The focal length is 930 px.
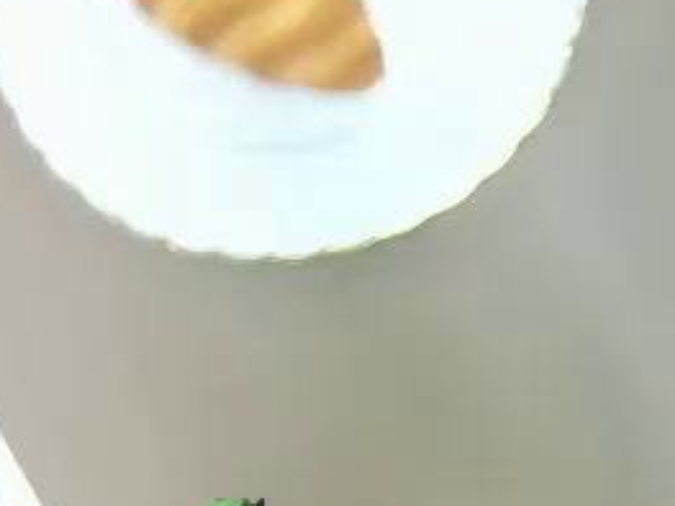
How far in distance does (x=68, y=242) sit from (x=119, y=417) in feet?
0.226

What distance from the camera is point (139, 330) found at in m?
0.346

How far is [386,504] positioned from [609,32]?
0.196 m

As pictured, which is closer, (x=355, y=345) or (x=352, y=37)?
(x=352, y=37)

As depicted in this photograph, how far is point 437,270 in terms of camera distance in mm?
335

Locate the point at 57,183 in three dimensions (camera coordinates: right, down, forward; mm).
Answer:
(-108, -27, 346)

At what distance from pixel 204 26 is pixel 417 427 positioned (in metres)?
0.163

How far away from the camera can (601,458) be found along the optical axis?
0.333 metres

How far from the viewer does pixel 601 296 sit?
13.01 inches

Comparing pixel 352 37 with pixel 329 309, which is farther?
pixel 329 309

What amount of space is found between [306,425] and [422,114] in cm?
12.1

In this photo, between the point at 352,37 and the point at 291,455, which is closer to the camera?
the point at 352,37

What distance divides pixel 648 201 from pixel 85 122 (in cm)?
20.9

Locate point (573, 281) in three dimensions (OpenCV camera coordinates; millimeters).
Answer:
(86, 10, 331)

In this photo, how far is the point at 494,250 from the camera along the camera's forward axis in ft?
1.093

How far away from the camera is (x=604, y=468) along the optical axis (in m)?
0.333

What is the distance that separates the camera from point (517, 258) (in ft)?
1.091

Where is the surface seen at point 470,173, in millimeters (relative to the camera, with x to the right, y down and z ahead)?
(46, -28, 318)

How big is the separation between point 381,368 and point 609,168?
0.112 metres

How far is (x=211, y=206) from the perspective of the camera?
0.328 meters

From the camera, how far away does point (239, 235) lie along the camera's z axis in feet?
1.072
